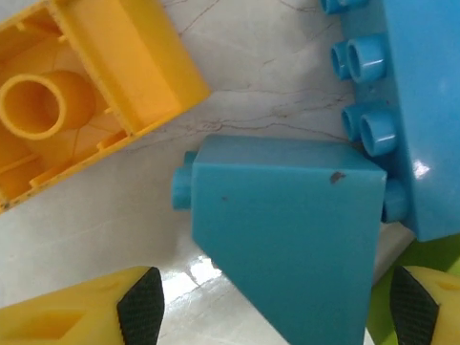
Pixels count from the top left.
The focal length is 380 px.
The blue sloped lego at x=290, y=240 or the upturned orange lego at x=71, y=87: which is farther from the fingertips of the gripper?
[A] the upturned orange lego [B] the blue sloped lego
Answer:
A
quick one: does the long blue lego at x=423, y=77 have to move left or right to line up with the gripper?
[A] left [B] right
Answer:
A
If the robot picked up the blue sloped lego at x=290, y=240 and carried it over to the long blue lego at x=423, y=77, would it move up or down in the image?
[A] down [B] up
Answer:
B
